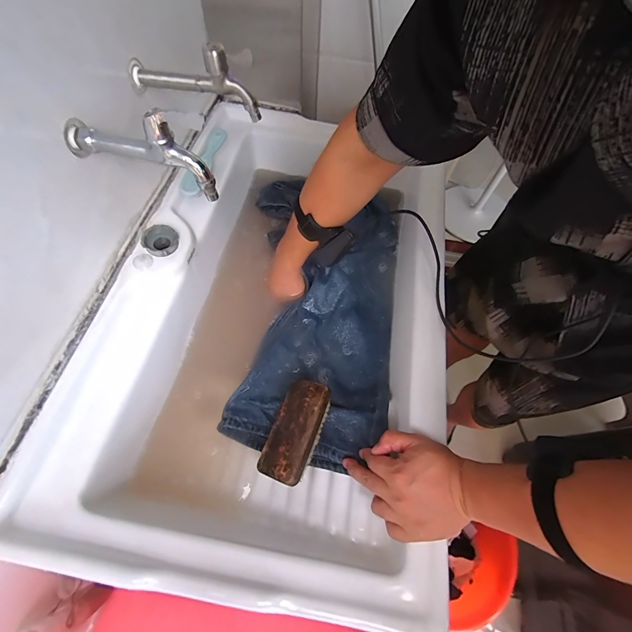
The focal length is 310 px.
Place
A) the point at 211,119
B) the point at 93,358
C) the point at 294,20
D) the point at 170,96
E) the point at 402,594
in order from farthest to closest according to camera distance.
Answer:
the point at 294,20 → the point at 211,119 → the point at 170,96 → the point at 93,358 → the point at 402,594

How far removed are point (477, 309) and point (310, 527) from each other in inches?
21.91

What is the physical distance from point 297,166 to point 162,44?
331mm

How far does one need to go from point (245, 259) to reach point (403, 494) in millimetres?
486

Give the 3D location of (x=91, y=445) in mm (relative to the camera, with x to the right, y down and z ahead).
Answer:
(-282, 163, 391)

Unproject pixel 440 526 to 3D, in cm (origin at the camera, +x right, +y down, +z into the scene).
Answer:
(13.7, 23.2, 34.3)

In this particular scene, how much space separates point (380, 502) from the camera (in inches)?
14.44

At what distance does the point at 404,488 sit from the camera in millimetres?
348

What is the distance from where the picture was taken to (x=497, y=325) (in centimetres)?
65.2

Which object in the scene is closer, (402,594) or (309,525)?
(402,594)

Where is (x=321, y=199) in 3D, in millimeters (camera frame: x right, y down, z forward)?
(8, -166, 442)

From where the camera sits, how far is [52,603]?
1.503ft

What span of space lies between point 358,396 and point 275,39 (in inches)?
46.44

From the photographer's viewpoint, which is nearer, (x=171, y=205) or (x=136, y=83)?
(x=136, y=83)

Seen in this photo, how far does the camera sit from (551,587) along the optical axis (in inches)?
38.49

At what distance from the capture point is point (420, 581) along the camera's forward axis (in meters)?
0.340

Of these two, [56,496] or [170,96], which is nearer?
[56,496]

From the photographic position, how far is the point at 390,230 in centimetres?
66.5

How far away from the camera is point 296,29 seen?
1.019 meters

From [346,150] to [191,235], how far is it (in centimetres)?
28.3

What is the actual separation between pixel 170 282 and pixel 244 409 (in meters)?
0.227

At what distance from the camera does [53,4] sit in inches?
13.50

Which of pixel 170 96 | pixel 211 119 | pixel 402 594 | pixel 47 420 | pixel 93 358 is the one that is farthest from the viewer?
pixel 211 119
